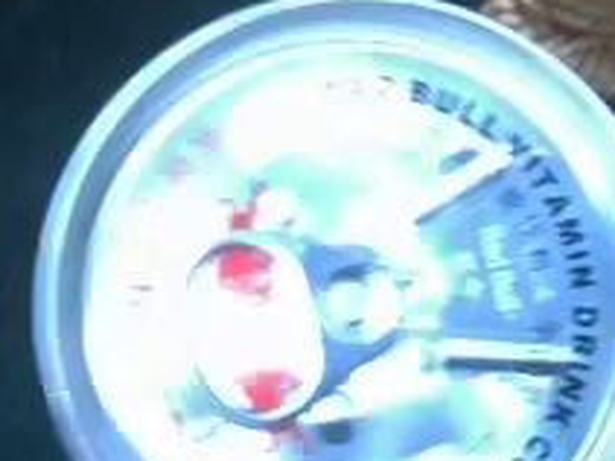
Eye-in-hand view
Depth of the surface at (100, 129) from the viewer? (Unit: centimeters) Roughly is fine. About 9 cm from the camera.
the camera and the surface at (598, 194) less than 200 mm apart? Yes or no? Yes.
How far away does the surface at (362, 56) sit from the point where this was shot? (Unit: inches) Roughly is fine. Somewhere near 4 in.
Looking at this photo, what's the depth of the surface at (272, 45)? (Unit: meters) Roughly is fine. About 0.09 m from the camera.
